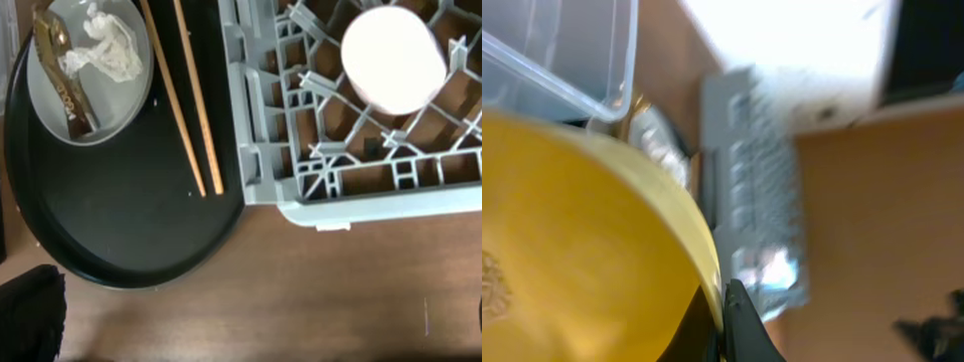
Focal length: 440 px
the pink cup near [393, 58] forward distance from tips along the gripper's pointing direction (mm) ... 205
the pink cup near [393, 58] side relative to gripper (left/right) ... right
